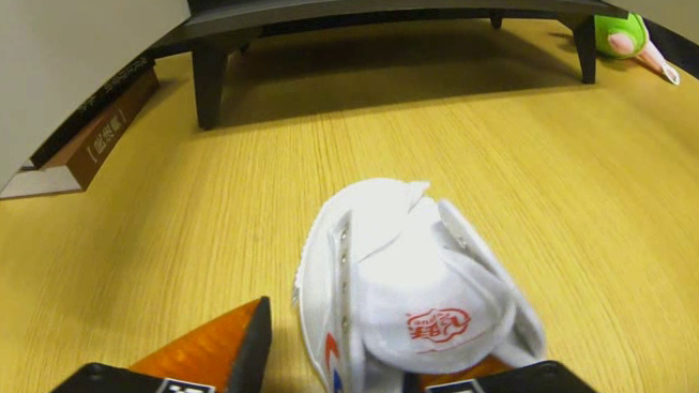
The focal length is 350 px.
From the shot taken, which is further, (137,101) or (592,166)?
(137,101)

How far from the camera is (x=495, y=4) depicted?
23.6cm

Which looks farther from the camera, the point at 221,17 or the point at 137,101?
the point at 137,101

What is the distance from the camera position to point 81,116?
284mm

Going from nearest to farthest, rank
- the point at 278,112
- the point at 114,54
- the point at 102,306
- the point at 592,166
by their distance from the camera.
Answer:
the point at 114,54, the point at 102,306, the point at 592,166, the point at 278,112

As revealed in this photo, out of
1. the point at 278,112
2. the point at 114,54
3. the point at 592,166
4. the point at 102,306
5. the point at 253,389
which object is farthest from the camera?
the point at 278,112

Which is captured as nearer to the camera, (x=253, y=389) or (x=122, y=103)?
(x=253, y=389)

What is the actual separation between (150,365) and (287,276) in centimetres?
11.5

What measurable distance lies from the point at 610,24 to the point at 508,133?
33.3cm

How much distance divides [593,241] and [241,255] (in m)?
0.236

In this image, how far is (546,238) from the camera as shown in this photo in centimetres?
19.6

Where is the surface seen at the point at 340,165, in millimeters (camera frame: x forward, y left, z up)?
(268, 7, 28)

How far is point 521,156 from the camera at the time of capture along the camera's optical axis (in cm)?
25.2

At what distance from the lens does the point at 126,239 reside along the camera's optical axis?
22.9 centimetres

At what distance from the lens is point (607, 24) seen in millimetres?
335

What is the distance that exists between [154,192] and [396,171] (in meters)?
0.207

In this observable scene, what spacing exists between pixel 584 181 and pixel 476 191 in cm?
9.5

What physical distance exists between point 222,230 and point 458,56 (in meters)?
0.383

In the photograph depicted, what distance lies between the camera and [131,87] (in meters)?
0.361

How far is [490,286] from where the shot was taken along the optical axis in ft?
0.459

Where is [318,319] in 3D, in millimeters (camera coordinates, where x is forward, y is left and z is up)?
(154, 14, -67)

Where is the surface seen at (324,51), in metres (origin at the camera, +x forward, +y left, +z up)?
(0.454, 0.035, 0.237)

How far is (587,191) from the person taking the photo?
0.712ft
